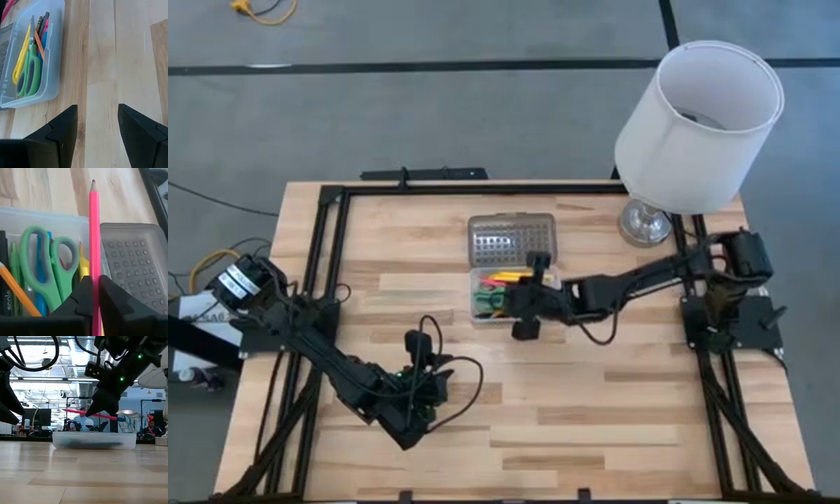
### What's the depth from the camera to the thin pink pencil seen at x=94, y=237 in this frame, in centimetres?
11.4cm

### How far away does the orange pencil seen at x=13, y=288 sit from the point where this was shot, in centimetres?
14.7cm

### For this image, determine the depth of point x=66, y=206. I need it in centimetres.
25.4cm

